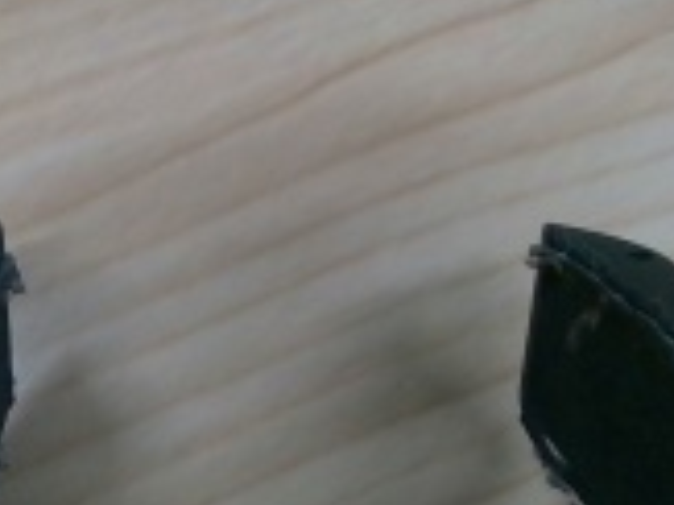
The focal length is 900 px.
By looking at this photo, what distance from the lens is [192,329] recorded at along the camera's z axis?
0.118 m

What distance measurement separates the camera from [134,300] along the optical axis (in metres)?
0.118

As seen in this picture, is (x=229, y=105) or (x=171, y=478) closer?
(x=171, y=478)

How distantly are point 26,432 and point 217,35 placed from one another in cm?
6.8

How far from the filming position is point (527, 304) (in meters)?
0.129

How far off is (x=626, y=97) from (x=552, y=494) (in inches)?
2.56

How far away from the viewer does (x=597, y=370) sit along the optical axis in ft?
0.293

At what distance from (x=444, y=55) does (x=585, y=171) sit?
0.091ft

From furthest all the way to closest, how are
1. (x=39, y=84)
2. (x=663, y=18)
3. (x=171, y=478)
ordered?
(x=663, y=18) > (x=39, y=84) > (x=171, y=478)

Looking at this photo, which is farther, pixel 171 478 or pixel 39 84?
pixel 39 84

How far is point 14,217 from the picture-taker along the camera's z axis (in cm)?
12.0

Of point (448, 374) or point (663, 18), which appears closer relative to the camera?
point (448, 374)

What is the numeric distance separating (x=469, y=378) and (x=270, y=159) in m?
0.041

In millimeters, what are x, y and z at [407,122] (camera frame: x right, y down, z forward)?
(10, -20, 139)

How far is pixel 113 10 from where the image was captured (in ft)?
0.455

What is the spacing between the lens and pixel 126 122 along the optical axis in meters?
0.130

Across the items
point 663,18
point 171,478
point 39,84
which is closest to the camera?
point 171,478

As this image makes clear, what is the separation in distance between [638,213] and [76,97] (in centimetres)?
8.4

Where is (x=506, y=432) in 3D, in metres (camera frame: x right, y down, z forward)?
(0.021, 0.023, 0.121)

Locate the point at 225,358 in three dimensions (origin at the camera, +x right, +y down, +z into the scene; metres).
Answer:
(-0.015, 0.014, 0.118)

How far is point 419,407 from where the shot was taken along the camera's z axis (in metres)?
0.120

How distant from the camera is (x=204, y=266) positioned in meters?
0.123
